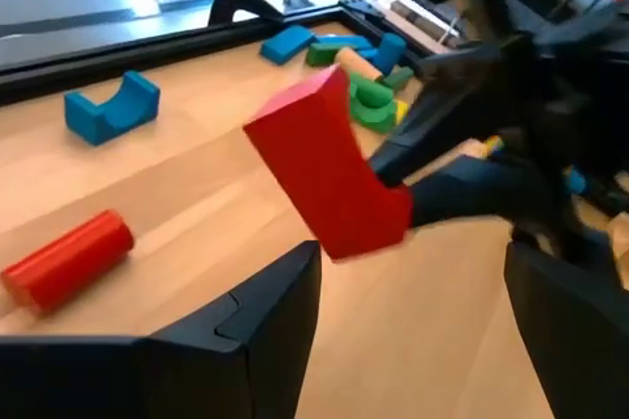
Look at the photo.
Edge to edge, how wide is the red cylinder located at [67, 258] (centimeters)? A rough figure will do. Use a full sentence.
The red cylinder located at [67, 258] is approximately 3 centimeters in width.

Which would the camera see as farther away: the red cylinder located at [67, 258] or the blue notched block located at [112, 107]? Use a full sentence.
Out of the red cylinder located at [67, 258] and the blue notched block located at [112, 107], the one further from the camera is the blue notched block.

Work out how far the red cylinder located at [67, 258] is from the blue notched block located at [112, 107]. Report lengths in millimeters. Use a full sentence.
The segment joining the red cylinder located at [67, 258] and the blue notched block located at [112, 107] has a length of 144 millimeters.

